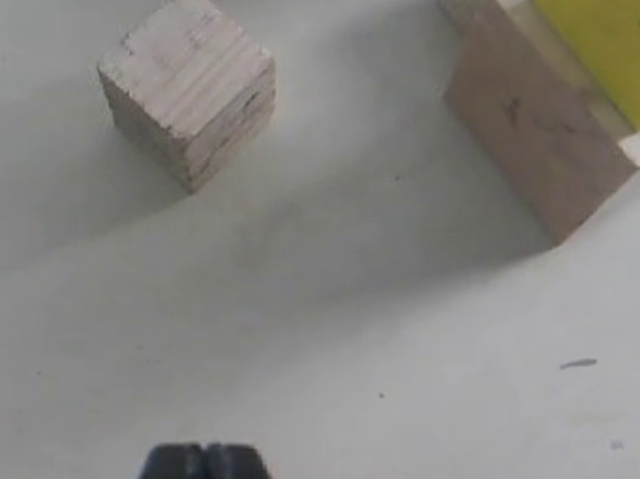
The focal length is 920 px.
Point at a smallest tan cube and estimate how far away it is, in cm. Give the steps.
Location: (188, 79)
Edges: (133, 30), (245, 142)
Size in the image = sqrt((245 - 133)**2 + (142 - 30)**2) = 158 px
Real size ~ 6.4 cm
Distance = focal length * real size / size in the image = 920 * 6.4 / 158 = 37.3 cm
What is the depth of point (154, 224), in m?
0.386
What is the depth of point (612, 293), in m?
0.366
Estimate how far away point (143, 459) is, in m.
0.358
